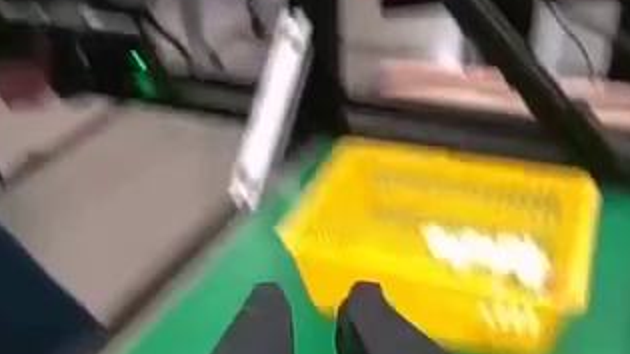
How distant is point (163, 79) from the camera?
2.087 ft

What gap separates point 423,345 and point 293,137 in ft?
1.51

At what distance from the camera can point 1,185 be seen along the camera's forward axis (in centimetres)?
207.5

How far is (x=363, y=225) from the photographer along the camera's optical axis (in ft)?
1.39

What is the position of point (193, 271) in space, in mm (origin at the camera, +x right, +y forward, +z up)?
(-82, 426, -63)

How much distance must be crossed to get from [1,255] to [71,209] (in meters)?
1.33

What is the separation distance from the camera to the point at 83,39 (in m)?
0.48

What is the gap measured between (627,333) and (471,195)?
113 mm

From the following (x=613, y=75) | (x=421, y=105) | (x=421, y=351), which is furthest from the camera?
(x=613, y=75)

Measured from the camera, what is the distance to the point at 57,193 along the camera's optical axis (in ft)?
6.59

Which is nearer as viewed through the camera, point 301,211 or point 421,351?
point 421,351

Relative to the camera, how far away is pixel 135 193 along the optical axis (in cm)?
197.9

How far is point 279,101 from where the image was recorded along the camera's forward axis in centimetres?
48.6

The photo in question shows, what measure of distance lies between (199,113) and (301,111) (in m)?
0.12

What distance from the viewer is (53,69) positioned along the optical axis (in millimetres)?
499

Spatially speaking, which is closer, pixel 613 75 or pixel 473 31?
pixel 473 31

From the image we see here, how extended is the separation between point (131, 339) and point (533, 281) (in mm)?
235

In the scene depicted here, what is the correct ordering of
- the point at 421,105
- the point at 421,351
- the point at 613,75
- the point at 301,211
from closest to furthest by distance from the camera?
the point at 421,351, the point at 301,211, the point at 421,105, the point at 613,75

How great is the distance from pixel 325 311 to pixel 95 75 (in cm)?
28.3

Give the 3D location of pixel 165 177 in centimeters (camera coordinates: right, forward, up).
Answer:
(-48.0, 204.3, -0.1)

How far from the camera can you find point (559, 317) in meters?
0.33

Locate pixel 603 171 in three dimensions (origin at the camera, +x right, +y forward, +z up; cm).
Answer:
(19.4, 45.3, 0.4)
